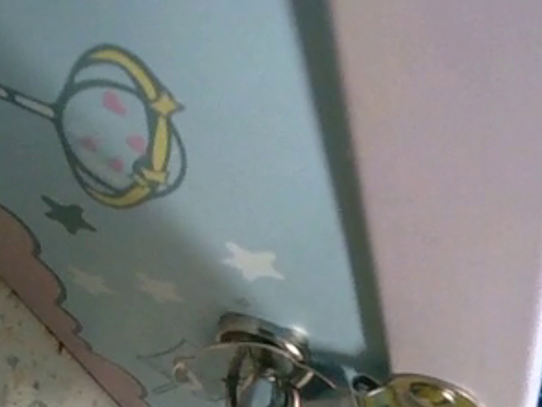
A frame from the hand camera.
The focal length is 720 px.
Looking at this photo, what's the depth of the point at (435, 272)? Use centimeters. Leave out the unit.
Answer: 6.8
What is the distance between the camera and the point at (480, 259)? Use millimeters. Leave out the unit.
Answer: 65
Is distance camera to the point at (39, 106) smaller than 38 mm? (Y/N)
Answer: N
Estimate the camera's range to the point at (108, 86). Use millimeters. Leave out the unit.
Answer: 63
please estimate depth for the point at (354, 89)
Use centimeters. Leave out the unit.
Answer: 5.5
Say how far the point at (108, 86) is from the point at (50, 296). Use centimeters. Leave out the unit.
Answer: 5.1
